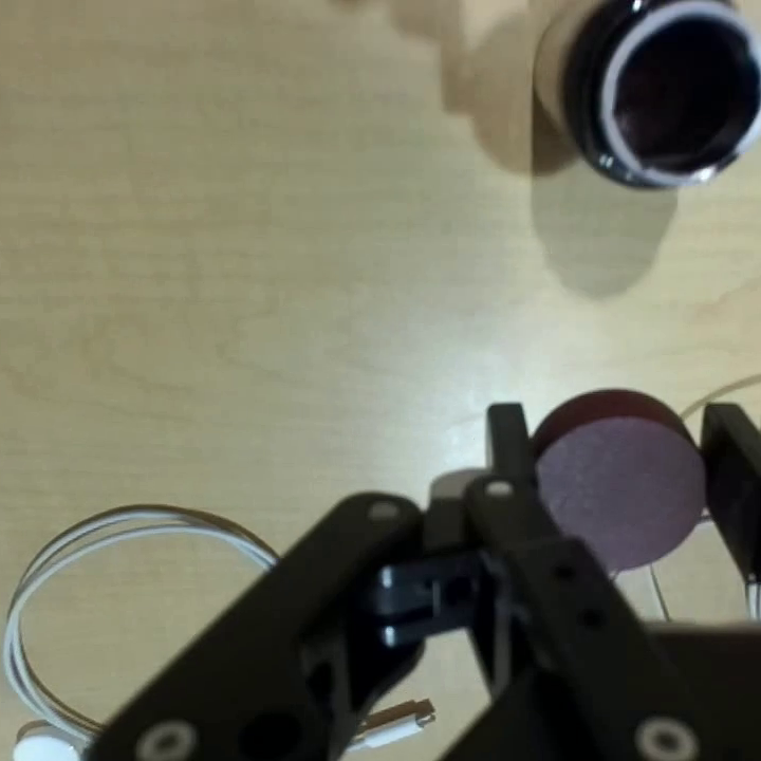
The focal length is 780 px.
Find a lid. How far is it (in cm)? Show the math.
Position in the image: (619, 495)
Opposite edges: (574, 397), (667, 554)
Size in pixels = sqrt((667 - 574)**2 + (554 - 397)**2) = 182 px
True size ~ 3.9 cm
Distance from the camera = focal length * true size / size in pixels = 780 * 3.9 / 182 = 16.7 cm
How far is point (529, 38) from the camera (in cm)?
23.7
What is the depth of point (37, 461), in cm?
29.2
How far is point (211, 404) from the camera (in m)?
0.29
